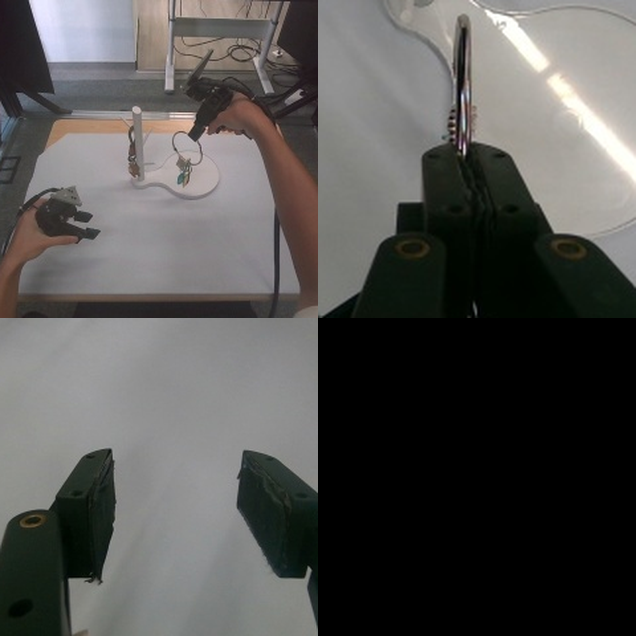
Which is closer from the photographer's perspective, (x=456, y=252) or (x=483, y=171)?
(x=456, y=252)

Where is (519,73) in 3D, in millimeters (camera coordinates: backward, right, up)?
(-322, 30, 64)

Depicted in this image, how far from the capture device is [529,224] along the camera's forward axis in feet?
0.27

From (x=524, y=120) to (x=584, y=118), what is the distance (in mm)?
42

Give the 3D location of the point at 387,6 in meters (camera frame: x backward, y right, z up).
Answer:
(-0.323, -0.070, 0.118)

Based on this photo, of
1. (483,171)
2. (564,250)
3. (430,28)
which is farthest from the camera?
(430,28)

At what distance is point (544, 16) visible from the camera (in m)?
0.32

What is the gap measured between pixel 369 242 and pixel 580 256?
11.26 inches

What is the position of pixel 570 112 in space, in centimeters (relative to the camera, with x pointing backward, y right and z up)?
(-32.3, 6.7, 3.4)

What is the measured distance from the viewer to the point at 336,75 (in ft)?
1.08

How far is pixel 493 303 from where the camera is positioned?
0.08 m

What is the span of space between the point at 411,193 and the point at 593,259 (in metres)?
0.27

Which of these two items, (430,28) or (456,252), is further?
(430,28)

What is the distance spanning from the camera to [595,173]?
0.32 m

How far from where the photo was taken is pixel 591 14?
323 millimetres

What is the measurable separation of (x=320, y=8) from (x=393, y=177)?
0.485ft

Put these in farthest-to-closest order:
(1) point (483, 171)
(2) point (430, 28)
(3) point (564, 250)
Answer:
(2) point (430, 28)
(1) point (483, 171)
(3) point (564, 250)

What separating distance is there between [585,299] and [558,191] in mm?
265

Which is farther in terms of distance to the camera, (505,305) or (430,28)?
(430,28)

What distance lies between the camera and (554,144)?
0.32 meters

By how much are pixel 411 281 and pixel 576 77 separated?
0.928ft

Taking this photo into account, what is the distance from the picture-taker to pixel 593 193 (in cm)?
32.3

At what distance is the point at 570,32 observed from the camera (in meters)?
0.32
